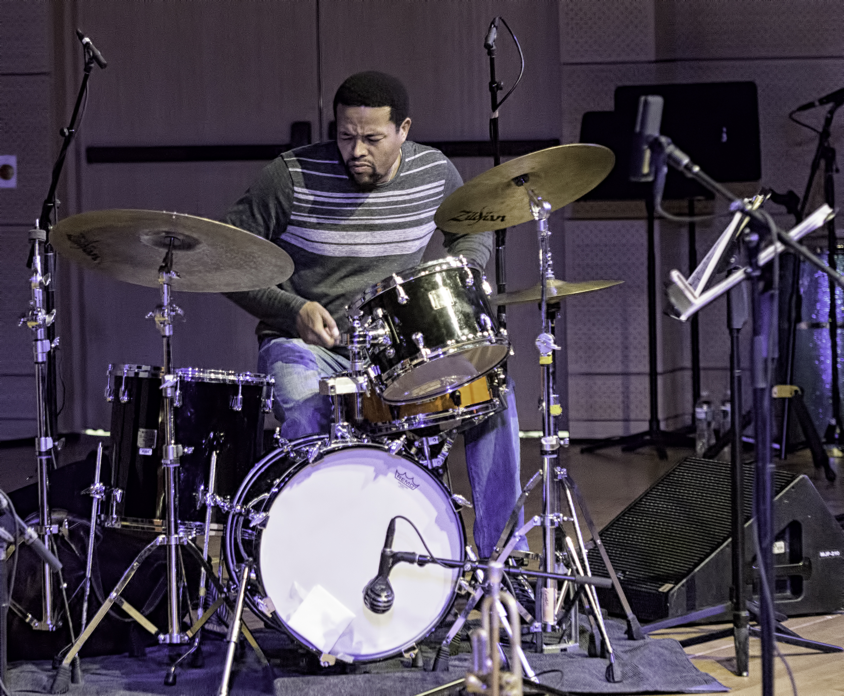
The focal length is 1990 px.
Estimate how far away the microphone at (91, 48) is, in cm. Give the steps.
Edges: (80, 30), (89, 72)
Actual span across the line of sight ~ 15.8 cm
Apparent span = sqrt((89 - 80)**2 + (72 - 30)**2) = 43 px
Depth = focal length * actual span / apparent span = 1990 * 15.8 / 43 = 731.2 cm
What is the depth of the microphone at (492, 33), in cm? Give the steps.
Edges: (495, 17), (491, 50)
Actual span across the line of sight ~ 11.6 cm
Apparent span = sqrt((495 - 491)**2 + (50 - 17)**2) = 33 px
Depth = focal length * actual span / apparent span = 1990 * 11.6 / 33 = 699.5 cm
